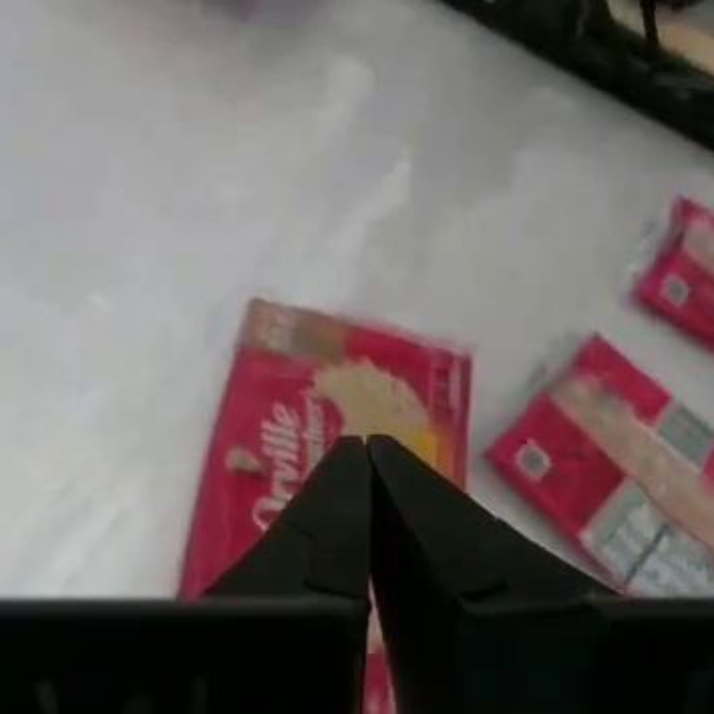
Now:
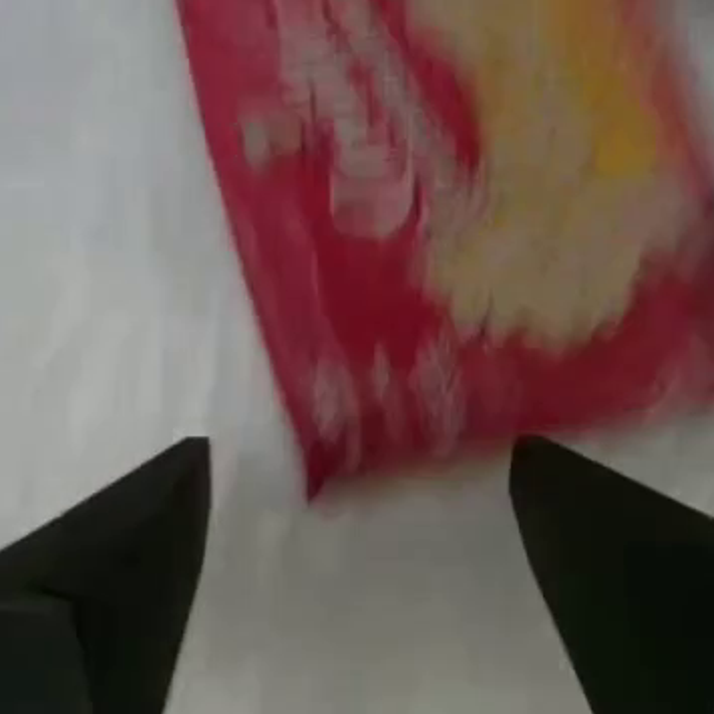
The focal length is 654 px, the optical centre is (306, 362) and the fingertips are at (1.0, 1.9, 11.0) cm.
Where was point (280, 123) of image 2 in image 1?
[249, 456]
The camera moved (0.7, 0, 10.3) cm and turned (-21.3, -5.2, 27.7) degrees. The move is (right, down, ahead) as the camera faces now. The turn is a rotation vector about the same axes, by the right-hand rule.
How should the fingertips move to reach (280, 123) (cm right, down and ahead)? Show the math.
In image 1: (249, 456)
Lens distortion: small
Corrected for the turn = (249, 456) rotated by (21.3, 5.2, -27.7) degrees = (299, 221)
Parallax in y = 221 − 123 = 98 px
Pixels from centre = 221 − 362 = -141 px
Depth = (focal length × move down − pixels from centre × move ahead) / parallax = (654 × 0 − (-141) × 10.3) / 98 = (0 − (-1452.3)) / 98 = 1452.3 / 98 = 14.8 cm
Right of the camera = (x − centre x) × depth / focal length = (280 − 306) × 14.8 / 654 = -0.6 cm
Down from the camera = (y − centre y) × depth / focal length = (123 − 362) × 14.8 / 654 = -5.4 cm
From the fingertips = (right, down, depth) − fingertips = (-0.6, -5.4, 14.8) − (1.0, 1.9, 11.0) = (-1.6, -7.3, 3.8) cm
Between the fingers? no
